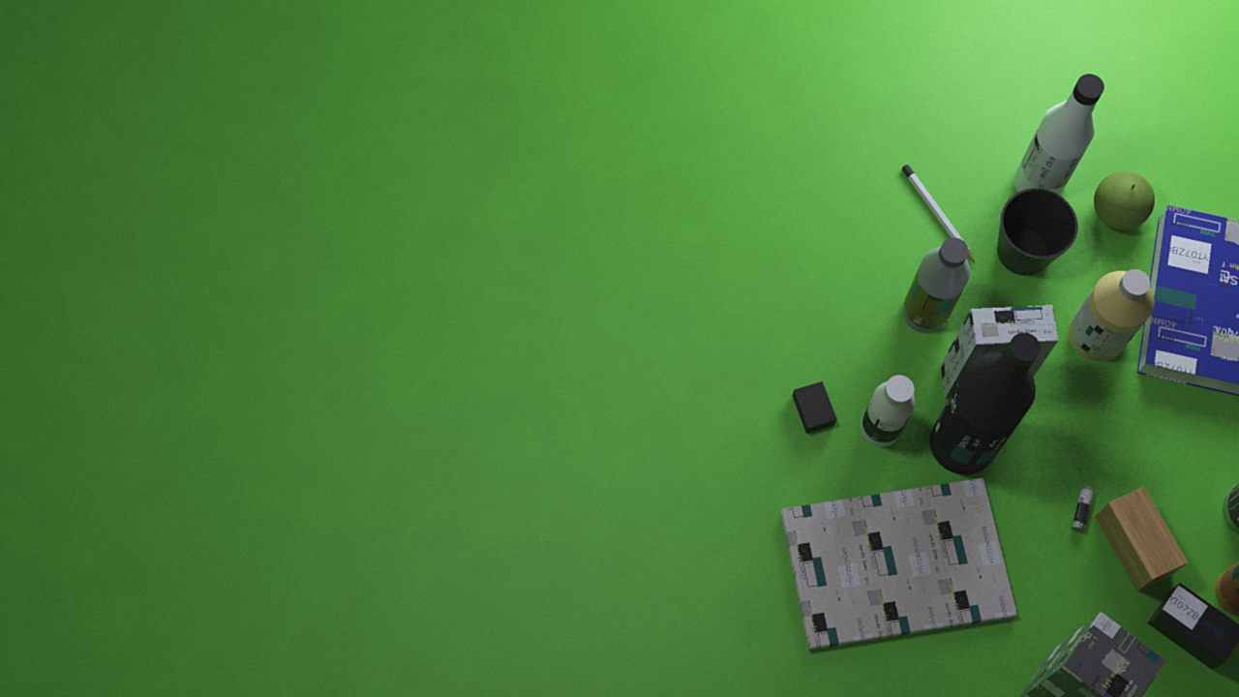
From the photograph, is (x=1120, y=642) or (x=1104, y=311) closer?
(x=1120, y=642)

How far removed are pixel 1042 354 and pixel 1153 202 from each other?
0.959 ft

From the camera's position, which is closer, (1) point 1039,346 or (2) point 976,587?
(1) point 1039,346

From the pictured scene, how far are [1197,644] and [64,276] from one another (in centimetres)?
133.8

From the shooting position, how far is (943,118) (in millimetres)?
2124

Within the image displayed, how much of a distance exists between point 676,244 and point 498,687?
1.835 feet

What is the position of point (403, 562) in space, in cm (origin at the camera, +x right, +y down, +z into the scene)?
(-23.8, 23.6, 191.1)

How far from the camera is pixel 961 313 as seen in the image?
2031 millimetres

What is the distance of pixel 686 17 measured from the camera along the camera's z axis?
7.116 ft

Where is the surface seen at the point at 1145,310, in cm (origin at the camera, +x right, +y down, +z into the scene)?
(57.7, -4.2, 190.7)

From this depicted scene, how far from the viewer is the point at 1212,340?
1.988 metres

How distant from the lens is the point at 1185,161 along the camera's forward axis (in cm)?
210.8

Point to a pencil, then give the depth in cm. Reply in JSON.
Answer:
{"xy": [932, 204], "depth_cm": 207.1}

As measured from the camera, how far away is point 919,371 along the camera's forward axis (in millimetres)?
2003

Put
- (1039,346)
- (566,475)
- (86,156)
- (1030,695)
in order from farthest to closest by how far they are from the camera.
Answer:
(86,156), (566,475), (1030,695), (1039,346)

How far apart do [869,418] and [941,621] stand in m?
0.233

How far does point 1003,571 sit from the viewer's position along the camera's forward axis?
1907 mm

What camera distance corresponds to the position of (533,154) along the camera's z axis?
6.877ft
